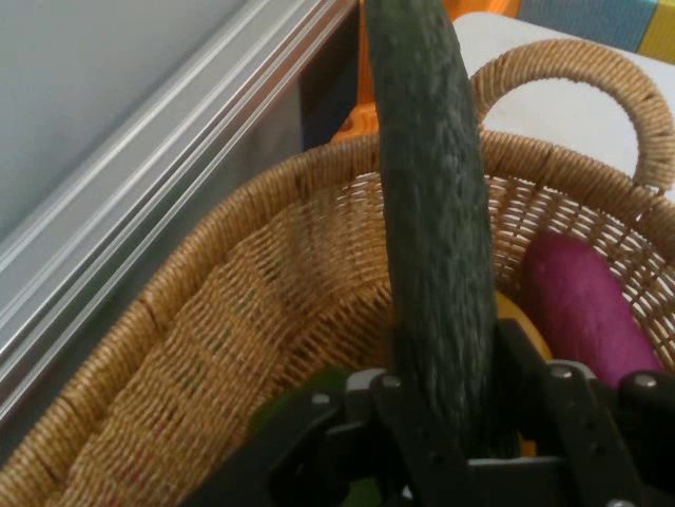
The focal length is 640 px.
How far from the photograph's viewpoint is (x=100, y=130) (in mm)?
418

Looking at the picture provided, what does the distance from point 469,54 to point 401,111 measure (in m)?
0.359

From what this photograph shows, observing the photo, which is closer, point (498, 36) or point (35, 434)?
point (35, 434)

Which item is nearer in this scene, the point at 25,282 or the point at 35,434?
the point at 35,434

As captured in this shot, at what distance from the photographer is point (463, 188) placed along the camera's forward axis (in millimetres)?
159

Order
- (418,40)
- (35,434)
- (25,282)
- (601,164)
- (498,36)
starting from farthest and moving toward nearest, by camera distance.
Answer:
(498,36)
(25,282)
(601,164)
(35,434)
(418,40)

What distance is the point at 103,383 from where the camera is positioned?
0.243m

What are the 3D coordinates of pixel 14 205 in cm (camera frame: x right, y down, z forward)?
(-18.9, -2.8, 37.6)

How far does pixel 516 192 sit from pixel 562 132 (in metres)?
0.137

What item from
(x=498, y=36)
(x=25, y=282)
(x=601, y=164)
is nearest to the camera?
(x=601, y=164)

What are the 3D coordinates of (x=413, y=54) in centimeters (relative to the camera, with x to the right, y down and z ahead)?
(1.9, -5.0, 16.2)

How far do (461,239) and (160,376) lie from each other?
161 mm

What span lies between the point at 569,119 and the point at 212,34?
0.884 feet

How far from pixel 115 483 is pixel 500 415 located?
0.525 ft

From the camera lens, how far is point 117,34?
423mm

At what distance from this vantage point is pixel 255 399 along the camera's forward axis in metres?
0.301

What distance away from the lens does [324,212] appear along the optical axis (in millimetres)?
321

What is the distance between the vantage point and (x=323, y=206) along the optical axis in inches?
12.58

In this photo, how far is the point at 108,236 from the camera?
1.194 ft

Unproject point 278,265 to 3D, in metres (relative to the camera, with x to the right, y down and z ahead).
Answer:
(-0.029, 0.006, 0.313)

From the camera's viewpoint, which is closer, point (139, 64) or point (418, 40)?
point (418, 40)

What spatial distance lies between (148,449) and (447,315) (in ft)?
0.526

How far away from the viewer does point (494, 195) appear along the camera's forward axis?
333mm
